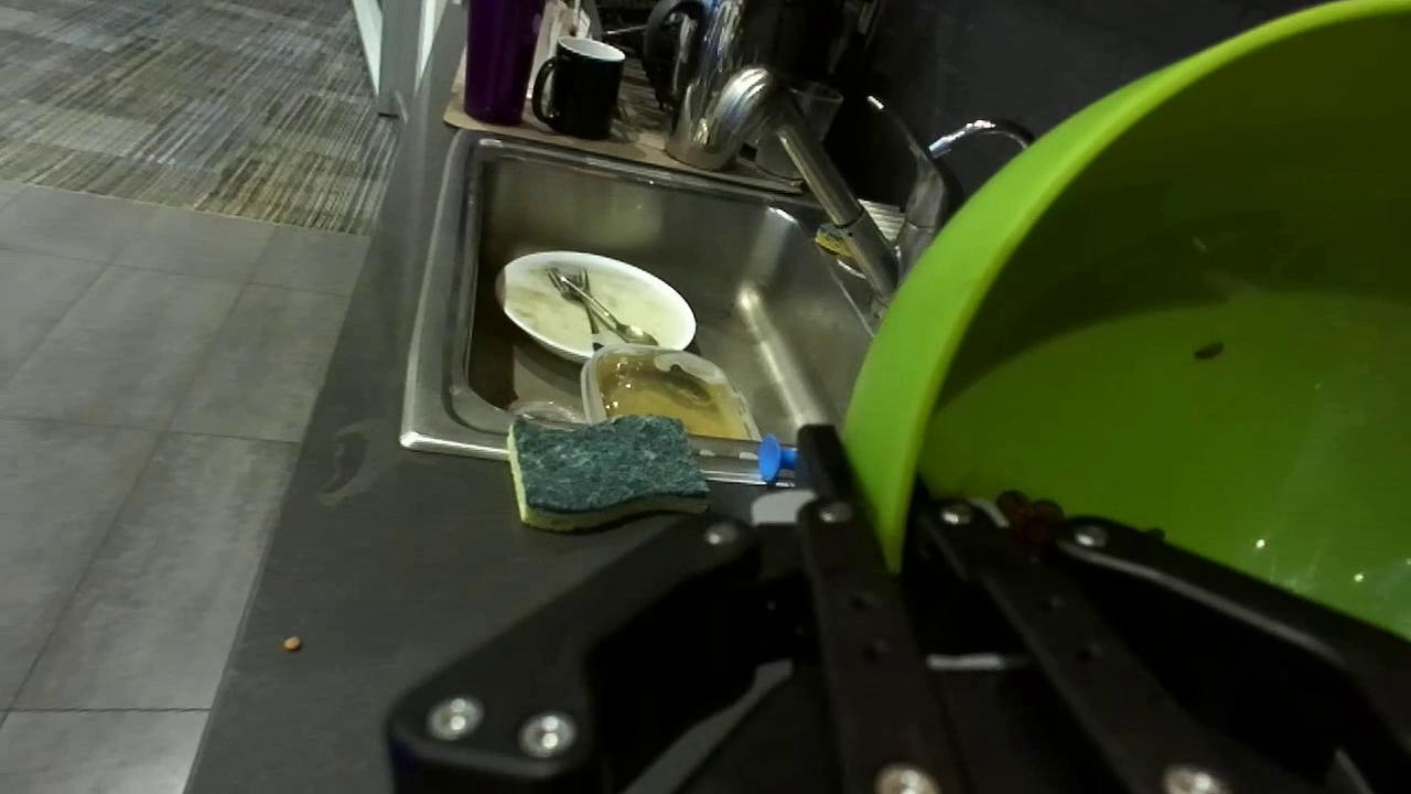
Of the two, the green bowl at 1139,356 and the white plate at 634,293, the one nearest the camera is the green bowl.
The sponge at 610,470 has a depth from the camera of 0.462 metres.
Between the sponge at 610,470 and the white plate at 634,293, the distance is 0.488 metres.
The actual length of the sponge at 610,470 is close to 0.108 metres.
